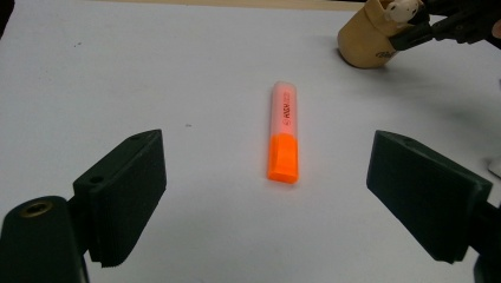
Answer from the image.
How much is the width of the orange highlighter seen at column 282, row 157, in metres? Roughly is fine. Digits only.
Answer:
0.02
